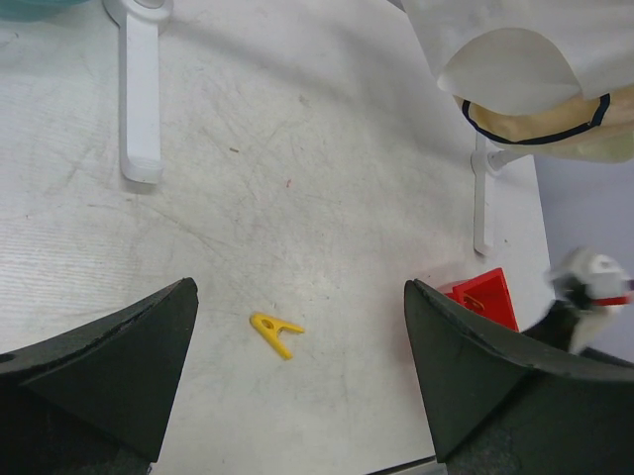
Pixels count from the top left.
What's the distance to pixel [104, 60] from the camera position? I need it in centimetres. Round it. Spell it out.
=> Thirty-five centimetres
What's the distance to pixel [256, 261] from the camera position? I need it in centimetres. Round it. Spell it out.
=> Forty-one centimetres
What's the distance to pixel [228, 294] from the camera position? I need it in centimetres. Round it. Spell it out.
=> Thirty-eight centimetres
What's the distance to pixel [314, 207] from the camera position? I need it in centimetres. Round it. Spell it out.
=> Forty-seven centimetres
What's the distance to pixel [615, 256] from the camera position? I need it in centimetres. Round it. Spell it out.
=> Seventy-eight centimetres
